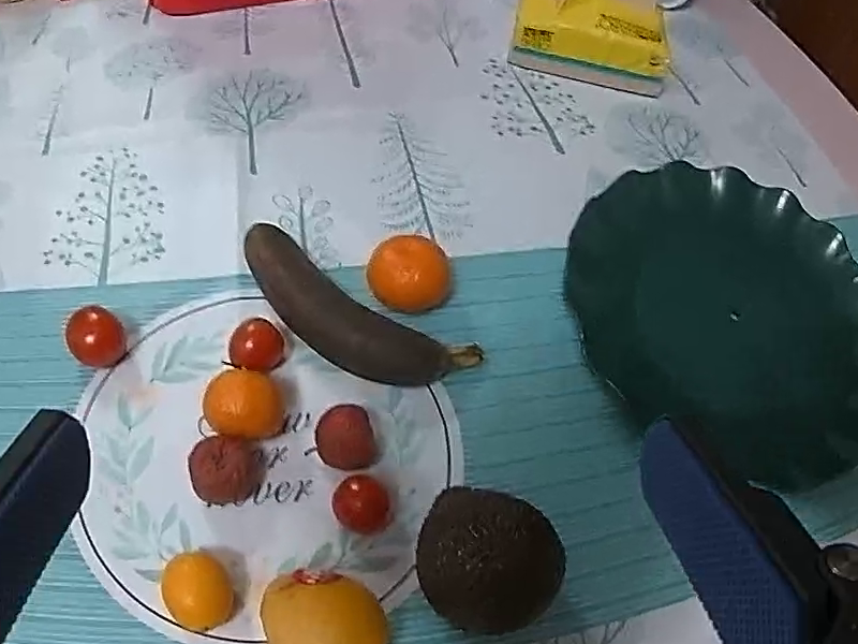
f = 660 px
1. Is a leftward move in the image the correct choice for getting from the blackened banana to the avocado?
no
2. A robot ignoring depth compares the image sizes of the avocado and the small orange at <405, 271>. Would it overestimate or underestimate the true size of the avocado relative to the small orange at <405, 271>?
overestimate
3. For a person facing the camera, which one is on their left, the blackened banana or the avocado?
the avocado
4. After turning the picture upside down, would the small orange at <405, 271> end up nearer the top edge than the avocado?
no
5. If this photo were converted to a disparity image with closer points shown lighter, which would be lighter, the avocado or the small orange at <405, 271>?
the avocado
